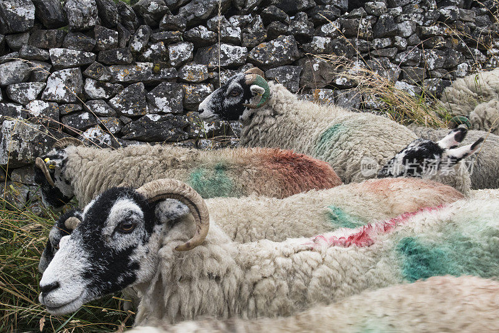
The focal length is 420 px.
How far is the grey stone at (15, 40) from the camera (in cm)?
524.2
